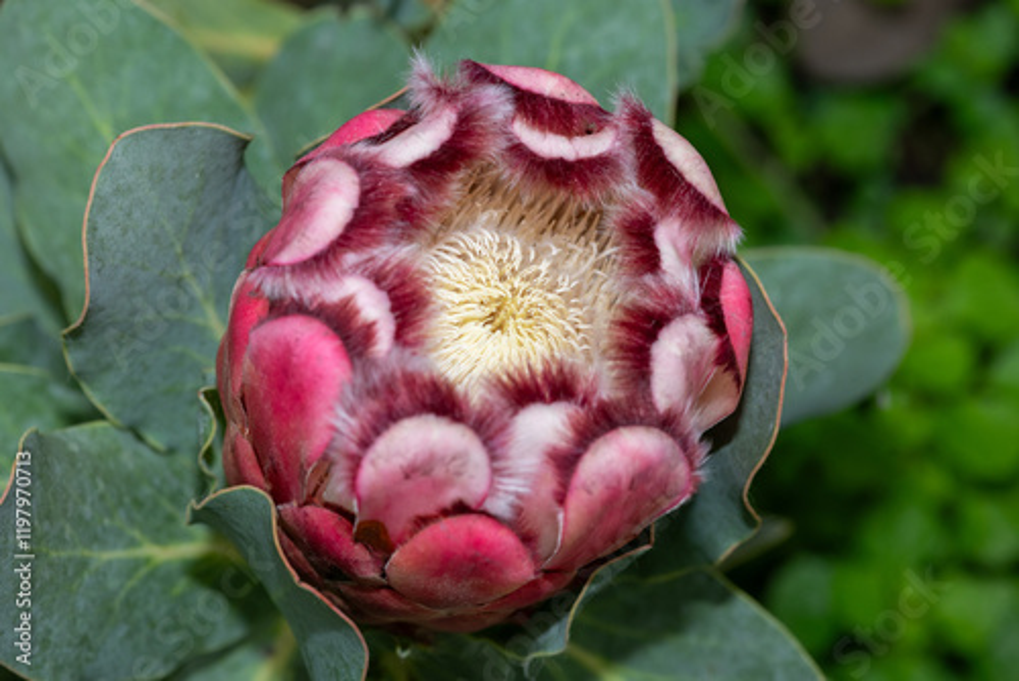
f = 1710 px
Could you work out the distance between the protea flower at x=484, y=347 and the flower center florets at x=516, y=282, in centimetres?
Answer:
1.4 cm
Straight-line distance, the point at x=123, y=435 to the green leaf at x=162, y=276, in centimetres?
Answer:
3.4 cm
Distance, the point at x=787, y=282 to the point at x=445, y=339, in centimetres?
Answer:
12.1 cm
